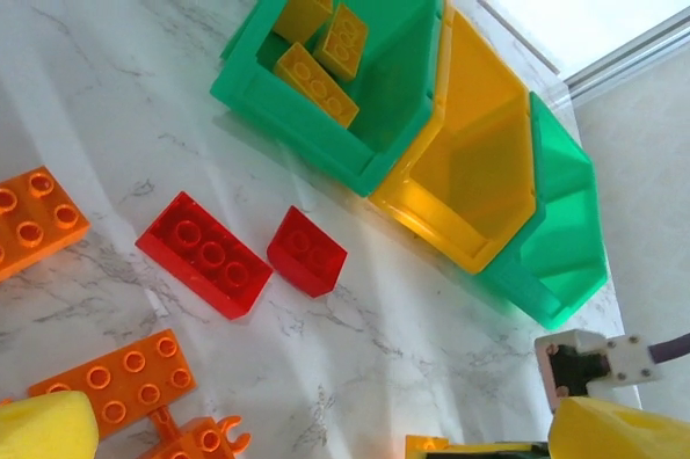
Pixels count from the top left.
### Suppose wrapping paper unrolled sideways across the frame reached the orange brick at 6,226 first and the yellow lego at 297,68 second. Which edge, right or left, did it start at?
Left

### If a lamp at the camera lit two equally pale objects, which would get less light, the yellow lego at 297,68 or the orange brick at 6,226?
The yellow lego

### If a laser pointer's dot moved from the yellow lego at 297,68 to the orange brick at 6,226 on a screen displaying this picture, would it travel left or right?
Left

### Pulling the yellow-orange bin at 459,188 to centre it in the picture: is the trailing edge its left or right side?
Right

### Which vertical line of a 3x3 composition grid lies farther from the yellow-orange bin at 459,188: left or right?
Left

